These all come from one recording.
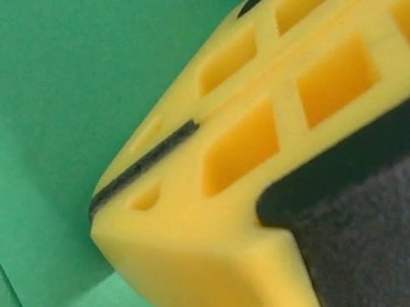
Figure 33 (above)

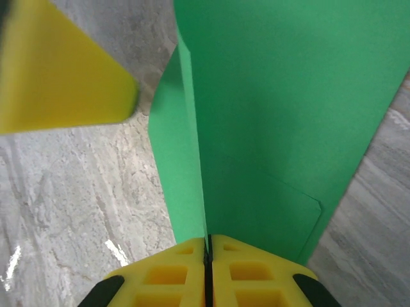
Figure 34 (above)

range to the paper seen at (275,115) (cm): 9.3
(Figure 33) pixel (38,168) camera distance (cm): 7.2
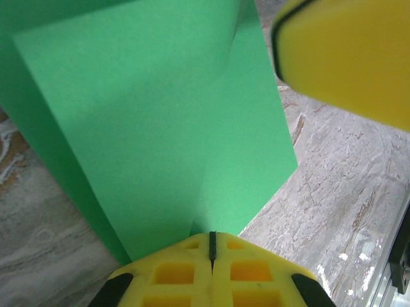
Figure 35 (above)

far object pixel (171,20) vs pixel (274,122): pixel (274,122)
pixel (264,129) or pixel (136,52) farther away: pixel (264,129)
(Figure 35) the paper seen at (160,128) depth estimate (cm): 7.5
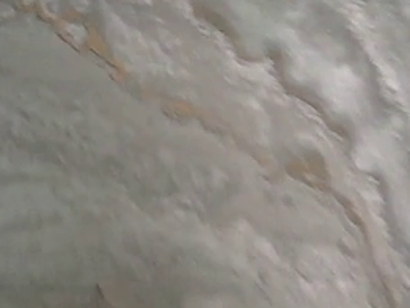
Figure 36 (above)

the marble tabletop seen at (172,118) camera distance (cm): 10.5
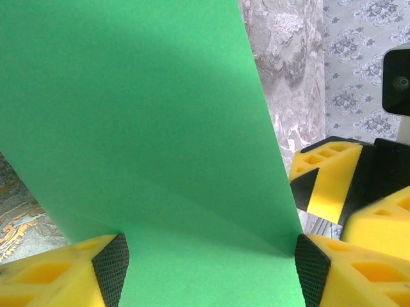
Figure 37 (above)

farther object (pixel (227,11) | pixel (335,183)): pixel (335,183)
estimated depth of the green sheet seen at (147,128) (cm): 7.9
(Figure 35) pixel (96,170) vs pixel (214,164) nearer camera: pixel (96,170)
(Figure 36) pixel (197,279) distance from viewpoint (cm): 10.6
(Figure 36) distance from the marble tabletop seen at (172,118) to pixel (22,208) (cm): 2.8
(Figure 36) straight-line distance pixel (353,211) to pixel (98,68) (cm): 5.9
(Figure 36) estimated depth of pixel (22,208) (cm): 9.3
